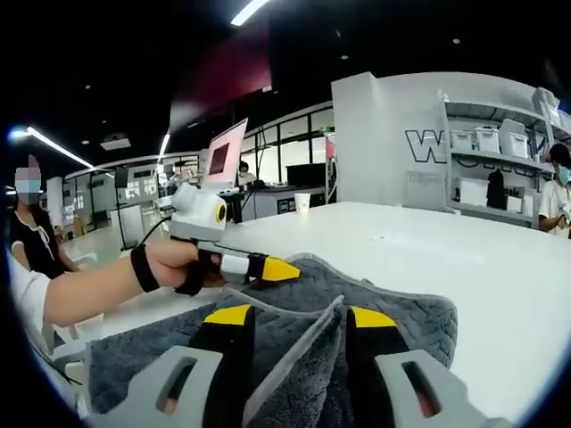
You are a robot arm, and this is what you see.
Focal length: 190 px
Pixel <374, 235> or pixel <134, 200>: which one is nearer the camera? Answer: Pixel <374, 235>
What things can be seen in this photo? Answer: There is a grey cloth on a white table, a hand holding a gripper with yellow tips, a cup, shelves with white bins, a monitor and several people.
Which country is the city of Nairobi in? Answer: Nairobi is in Kenya.
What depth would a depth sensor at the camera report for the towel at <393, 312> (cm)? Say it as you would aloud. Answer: Seventeen centimetres
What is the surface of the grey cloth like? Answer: It looks soft and fluffy, with a lighter trim along its edge.
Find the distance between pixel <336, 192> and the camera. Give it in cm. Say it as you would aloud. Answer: Two hundred eighty-one centimetres
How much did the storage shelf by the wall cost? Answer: The photo can't show its price.
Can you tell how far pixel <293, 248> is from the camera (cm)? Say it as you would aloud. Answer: Forty-one centimetres
